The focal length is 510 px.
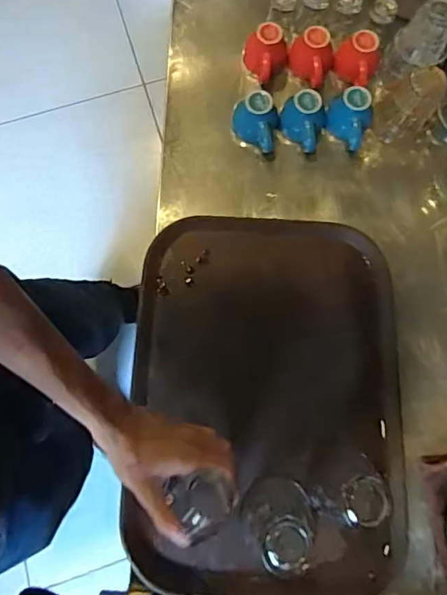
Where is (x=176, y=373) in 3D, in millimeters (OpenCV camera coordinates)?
(-60, 85, 660)

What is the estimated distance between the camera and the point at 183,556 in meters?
0.621

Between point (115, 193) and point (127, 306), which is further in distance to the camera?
point (115, 193)

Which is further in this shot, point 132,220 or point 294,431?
point 132,220

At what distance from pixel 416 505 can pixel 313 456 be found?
0.118 meters

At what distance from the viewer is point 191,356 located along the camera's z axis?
2.185 ft

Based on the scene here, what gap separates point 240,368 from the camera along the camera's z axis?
2.198ft

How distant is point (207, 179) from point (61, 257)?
3.125ft

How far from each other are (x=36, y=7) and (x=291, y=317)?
1632mm

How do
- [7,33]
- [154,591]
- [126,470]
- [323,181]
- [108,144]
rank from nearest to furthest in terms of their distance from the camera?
[126,470] < [154,591] < [323,181] < [108,144] < [7,33]

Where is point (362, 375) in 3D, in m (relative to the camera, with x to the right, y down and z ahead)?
(0.163, 0.084, 0.659)

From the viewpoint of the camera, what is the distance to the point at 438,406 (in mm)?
672

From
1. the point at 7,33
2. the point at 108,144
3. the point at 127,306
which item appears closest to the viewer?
the point at 127,306

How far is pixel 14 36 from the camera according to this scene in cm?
164.1

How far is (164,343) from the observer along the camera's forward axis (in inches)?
26.06

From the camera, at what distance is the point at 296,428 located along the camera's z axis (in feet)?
2.135

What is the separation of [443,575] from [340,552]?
110 mm

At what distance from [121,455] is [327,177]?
0.510 meters

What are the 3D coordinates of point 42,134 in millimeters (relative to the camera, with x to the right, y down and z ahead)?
(-556, -501, 1478)

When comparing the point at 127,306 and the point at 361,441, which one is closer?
the point at 361,441

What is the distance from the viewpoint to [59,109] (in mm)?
1468

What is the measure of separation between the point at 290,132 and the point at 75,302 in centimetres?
40.9

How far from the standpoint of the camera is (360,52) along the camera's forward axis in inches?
26.23
